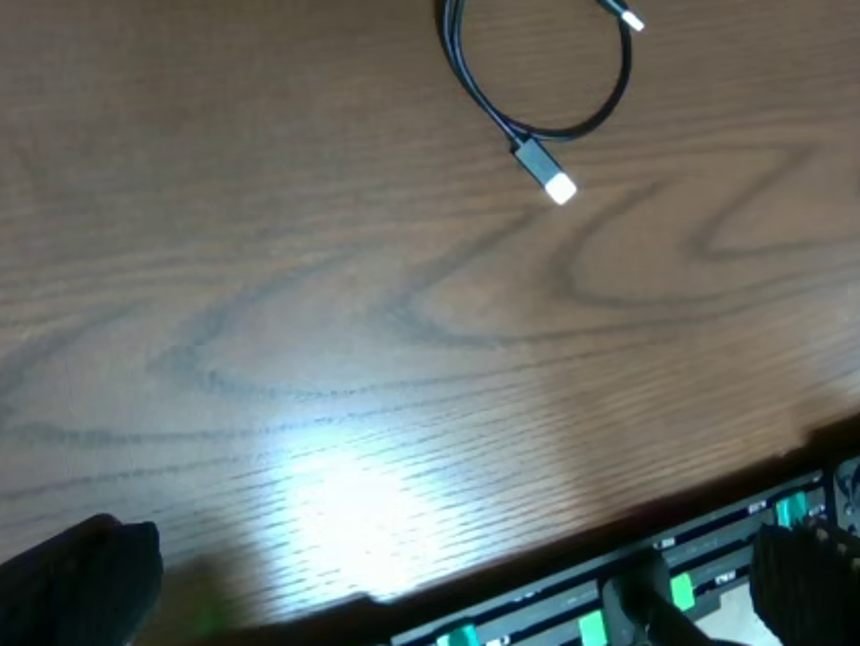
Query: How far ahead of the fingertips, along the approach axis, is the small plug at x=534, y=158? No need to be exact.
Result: The small plug at x=534, y=158 is 30 cm ahead.
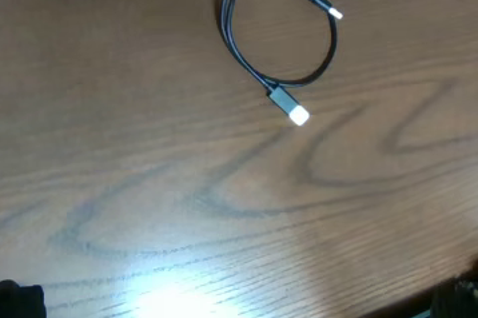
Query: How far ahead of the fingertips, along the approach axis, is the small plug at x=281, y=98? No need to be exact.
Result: The small plug at x=281, y=98 is 30 cm ahead.
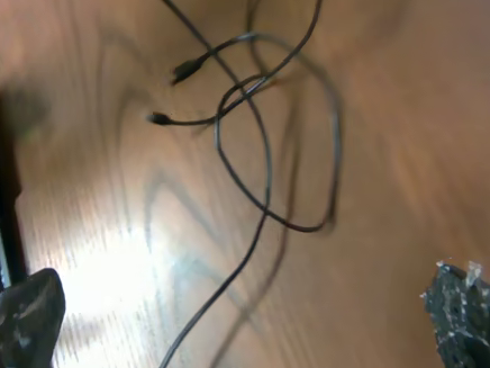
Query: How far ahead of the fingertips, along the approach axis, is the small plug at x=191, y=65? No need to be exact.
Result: The small plug at x=191, y=65 is 36 cm ahead.
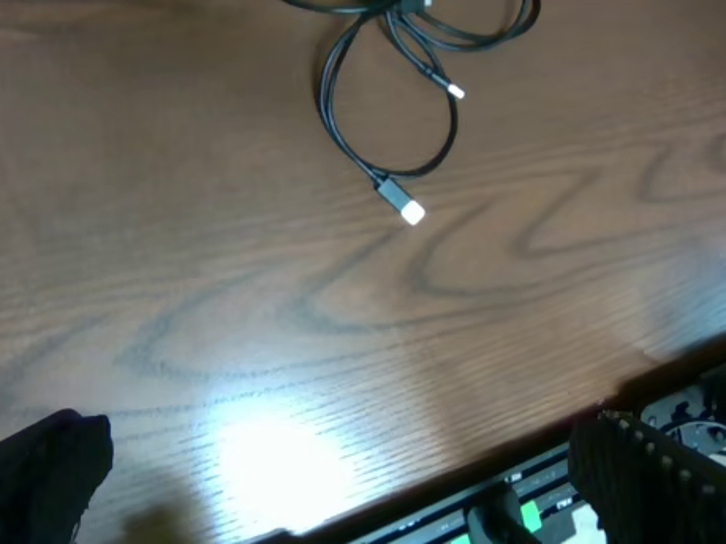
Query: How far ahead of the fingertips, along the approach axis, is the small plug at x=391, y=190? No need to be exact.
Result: The small plug at x=391, y=190 is 30 cm ahead.
